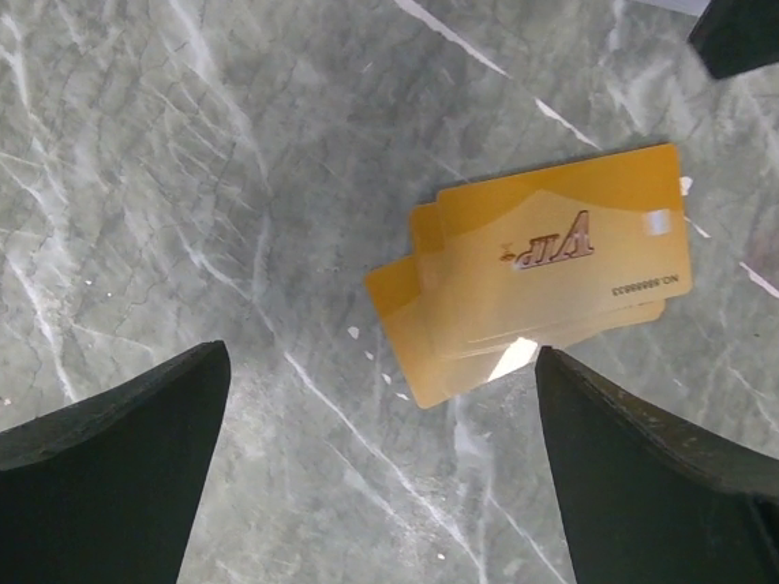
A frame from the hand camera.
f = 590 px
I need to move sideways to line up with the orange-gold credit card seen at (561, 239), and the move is 6 centimetres to the right.
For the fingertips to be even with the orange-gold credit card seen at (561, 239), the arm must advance 6 centimetres.
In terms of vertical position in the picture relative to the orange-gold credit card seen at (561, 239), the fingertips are further down.
